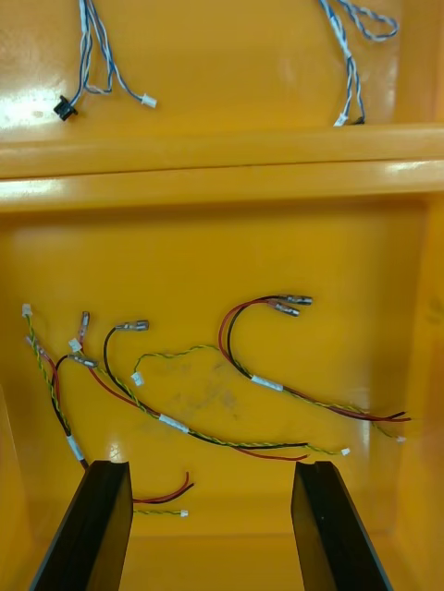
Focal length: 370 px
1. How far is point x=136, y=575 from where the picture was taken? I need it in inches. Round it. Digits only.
11
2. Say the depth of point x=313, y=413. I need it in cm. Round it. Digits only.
27
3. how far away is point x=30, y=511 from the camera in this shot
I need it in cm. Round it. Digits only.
29
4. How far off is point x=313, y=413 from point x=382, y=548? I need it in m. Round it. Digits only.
0.13
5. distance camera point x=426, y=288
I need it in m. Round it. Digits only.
0.24
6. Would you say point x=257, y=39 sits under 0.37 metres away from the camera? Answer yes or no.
Yes.
